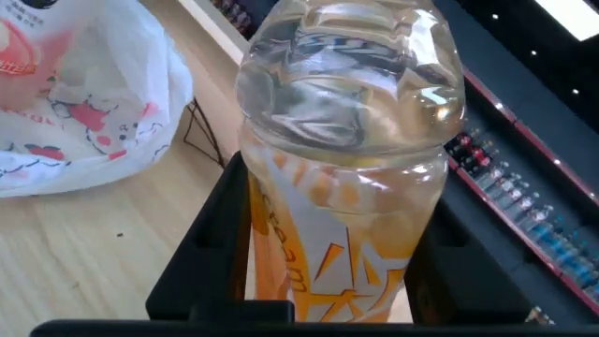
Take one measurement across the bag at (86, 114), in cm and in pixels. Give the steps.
Actual size ~ 13.0 cm
Edges: (49, 79), (144, 169)
Size in the image = sqrt((144 - 49)**2 + (169 - 79)**2) = 131 px
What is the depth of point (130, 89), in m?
0.382
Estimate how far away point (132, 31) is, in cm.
36.3
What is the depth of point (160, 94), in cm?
36.9
